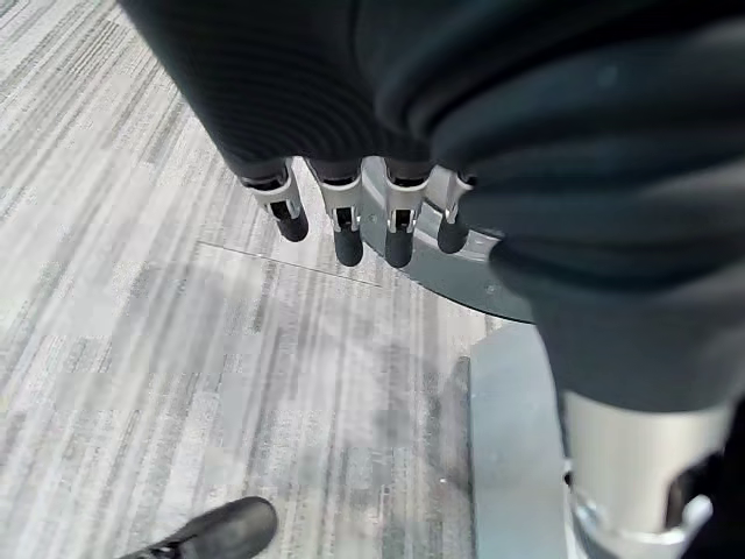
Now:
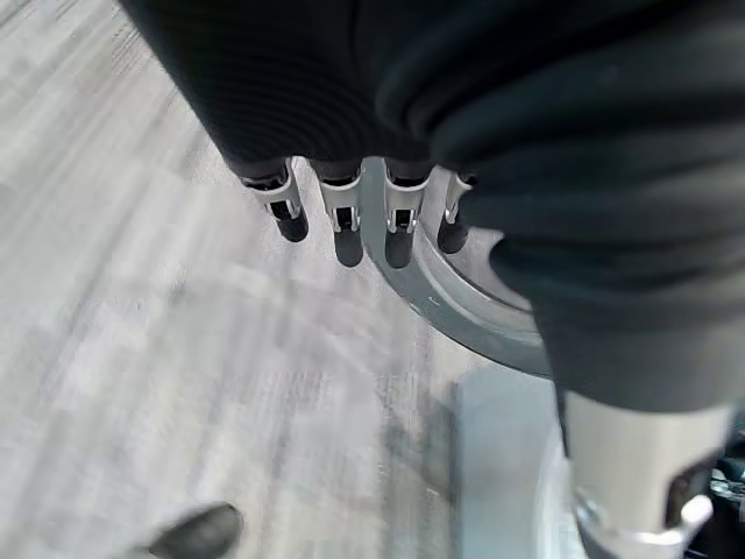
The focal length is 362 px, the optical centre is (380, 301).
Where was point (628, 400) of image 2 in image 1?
on the gripper
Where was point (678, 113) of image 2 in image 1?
on the gripper
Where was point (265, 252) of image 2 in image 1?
[242, 232]
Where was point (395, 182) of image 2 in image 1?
on the gripper
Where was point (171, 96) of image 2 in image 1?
[142, 90]
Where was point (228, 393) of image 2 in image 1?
[202, 381]
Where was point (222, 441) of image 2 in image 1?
[196, 434]
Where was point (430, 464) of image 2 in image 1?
[439, 450]
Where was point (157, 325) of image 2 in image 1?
[125, 314]
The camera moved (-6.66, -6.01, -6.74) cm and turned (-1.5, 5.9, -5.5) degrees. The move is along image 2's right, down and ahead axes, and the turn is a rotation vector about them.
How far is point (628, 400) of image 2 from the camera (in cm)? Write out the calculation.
Match in image 1: it moves with the camera, so can't triangulate
Depth by eye ~ 6.7 cm
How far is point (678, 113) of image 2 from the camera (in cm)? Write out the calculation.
Match in image 1: it moves with the camera, so can't triangulate
Depth by eye ~ 4.4 cm
